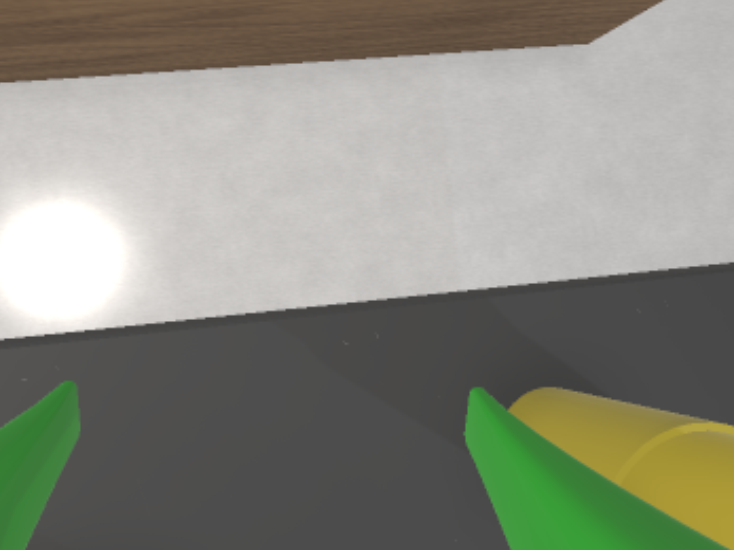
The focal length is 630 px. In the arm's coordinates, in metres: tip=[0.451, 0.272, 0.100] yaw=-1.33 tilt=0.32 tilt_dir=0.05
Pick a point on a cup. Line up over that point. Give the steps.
Cup: pixel (684, 470)
Going straight down, the gripper lands at: (255, 327)
Offset right in the picture ≈ 0.189 m
Offset up in the picture ≈ -0.054 m
Picture right, in the arm's axes = (cos(yaw), sin(yaw)) = (cos(-1.33), sin(-1.33)) = (0.238, -0.971)
Picture up, in the arm's axes = (-sin(yaw), cos(yaw)) = (0.971, 0.238)
Move = offset right × picture right + offset up × picture up = 0.189 × (0.238, -0.971) + (-0.054) × (0.971, 0.238) = (-0.007, -0.196) m
New position = tip + move = (0.451, 0.272) + (-0.007, -0.196) = (0.444, 0.076) m
Distance to move = √((-0.007)² + (-0.196)²) = 0.196 m
Lined up before moving (within 0.02 m)? 0.196 ≥ 0.02, so no
